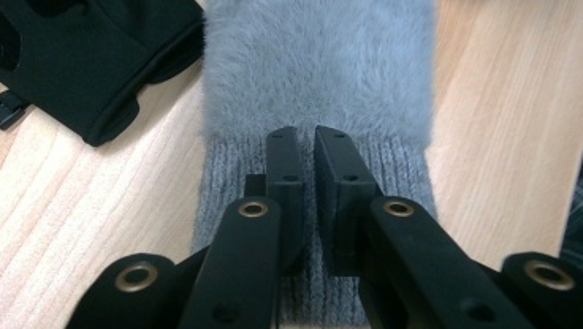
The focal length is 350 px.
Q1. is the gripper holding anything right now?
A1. doesn't look like it, the jaws look empty, just over the grey knit

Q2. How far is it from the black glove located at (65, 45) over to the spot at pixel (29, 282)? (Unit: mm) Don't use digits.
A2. one hundred millimetres

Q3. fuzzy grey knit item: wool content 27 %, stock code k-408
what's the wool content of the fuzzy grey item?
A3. the fuzzy grey item's wool content is 27 %.

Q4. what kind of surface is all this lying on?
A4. a light wood-grain table

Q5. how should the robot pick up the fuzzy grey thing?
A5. pinch it gently by the knit part

